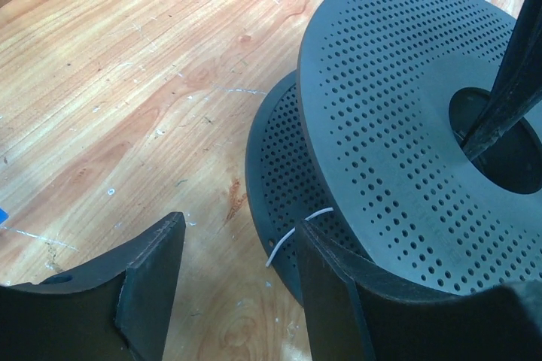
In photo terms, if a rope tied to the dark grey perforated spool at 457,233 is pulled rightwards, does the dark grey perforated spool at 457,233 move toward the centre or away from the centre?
Away from the centre
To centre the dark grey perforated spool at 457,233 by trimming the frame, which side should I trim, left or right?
Left
